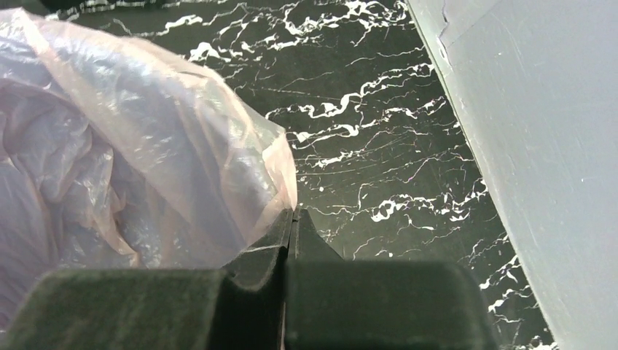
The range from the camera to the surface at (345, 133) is 18.6 inches.
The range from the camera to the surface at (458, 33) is 19.1 inches.
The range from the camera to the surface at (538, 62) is 15.4 inches.
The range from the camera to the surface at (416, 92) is 19.9 inches.
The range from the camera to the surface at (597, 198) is 14.8 inches.
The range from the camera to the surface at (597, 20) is 13.0 inches.
